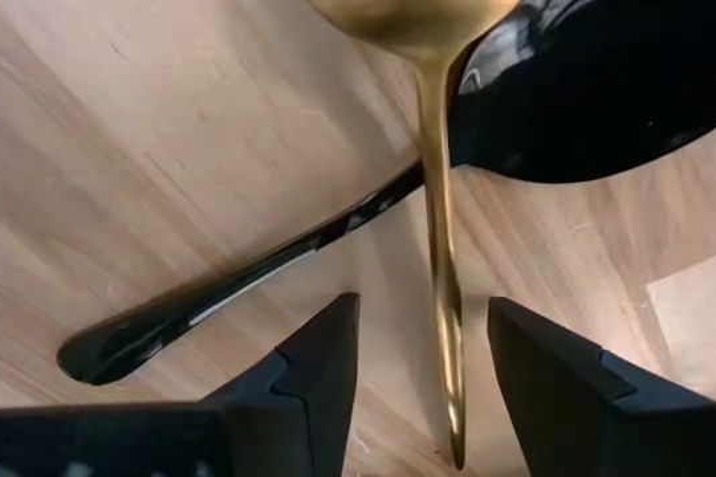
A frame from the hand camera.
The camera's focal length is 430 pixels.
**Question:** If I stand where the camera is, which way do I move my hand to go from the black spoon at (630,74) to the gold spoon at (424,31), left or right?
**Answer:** left

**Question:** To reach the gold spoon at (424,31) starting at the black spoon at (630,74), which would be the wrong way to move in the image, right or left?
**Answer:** right

